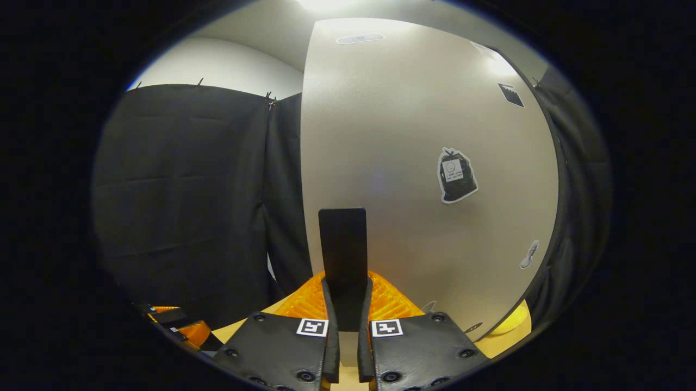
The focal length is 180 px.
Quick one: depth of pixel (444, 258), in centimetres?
13.1
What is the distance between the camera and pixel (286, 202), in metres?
0.488
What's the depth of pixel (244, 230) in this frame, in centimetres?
49.5
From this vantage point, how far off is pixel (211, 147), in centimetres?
42.3
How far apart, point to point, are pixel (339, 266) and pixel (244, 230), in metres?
0.527
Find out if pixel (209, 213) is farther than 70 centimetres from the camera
No
